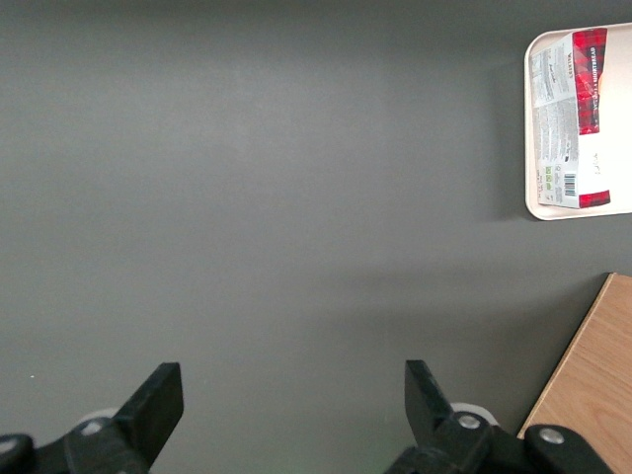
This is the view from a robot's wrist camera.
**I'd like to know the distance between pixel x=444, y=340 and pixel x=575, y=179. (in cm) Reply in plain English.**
Pixel x=575, y=179 lies at a distance from pixel x=444, y=340 of about 29.9 centimetres.

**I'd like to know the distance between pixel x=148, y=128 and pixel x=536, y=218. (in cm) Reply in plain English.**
Pixel x=536, y=218 lies at a distance from pixel x=148, y=128 of about 59.9 centimetres.

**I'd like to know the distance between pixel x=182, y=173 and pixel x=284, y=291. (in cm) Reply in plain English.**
Pixel x=284, y=291 lies at a distance from pixel x=182, y=173 of about 23.8 centimetres.

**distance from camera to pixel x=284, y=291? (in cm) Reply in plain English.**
The distance between the lens and pixel x=284, y=291 is 60.4 centimetres.

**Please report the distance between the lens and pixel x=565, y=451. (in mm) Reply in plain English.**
From where the picture was taken, pixel x=565, y=451 is about 89 millimetres away.

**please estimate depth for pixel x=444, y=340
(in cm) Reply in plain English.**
In camera coordinates, pixel x=444, y=340 has a depth of 61.6 centimetres.

